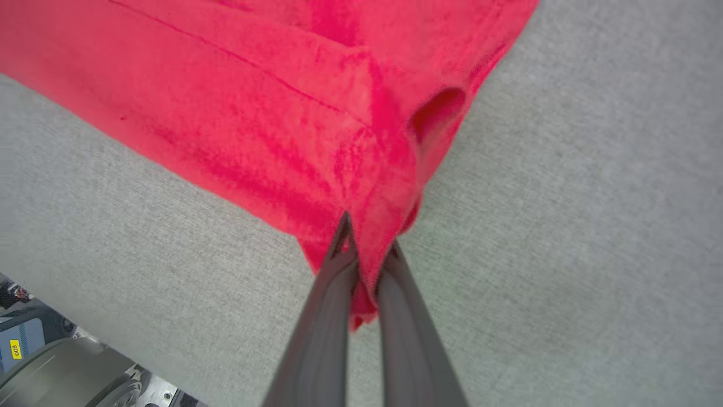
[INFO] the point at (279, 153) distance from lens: 12.7cm
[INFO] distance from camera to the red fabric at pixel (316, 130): 12.3cm
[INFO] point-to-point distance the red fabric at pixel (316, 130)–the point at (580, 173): 12.3cm
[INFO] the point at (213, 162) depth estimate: 13.1cm
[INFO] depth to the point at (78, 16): 12.3cm
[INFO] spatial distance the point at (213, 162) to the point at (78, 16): 9.6cm
